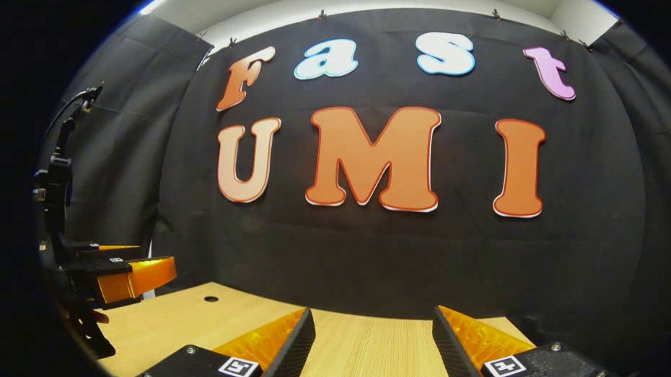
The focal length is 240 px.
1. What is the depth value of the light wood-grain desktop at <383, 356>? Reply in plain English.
Depth: 38.1 cm.
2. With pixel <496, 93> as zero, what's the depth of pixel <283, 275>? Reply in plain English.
The gap is 17.8 cm.
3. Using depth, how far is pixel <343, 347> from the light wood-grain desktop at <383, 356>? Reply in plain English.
It comes to 10.4 cm.
